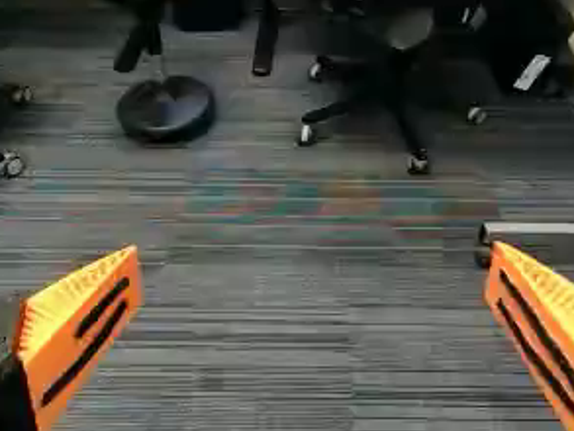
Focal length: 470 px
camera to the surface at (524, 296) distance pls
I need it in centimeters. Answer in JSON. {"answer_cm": 15.5}
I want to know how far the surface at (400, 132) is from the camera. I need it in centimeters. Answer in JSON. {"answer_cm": 154.8}
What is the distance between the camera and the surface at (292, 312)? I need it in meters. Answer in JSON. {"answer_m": 1.128}
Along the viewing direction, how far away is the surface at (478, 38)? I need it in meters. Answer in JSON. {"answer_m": 1.929}
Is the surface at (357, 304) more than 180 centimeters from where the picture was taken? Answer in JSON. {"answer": false}
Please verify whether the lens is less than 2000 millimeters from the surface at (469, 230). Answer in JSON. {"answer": true}
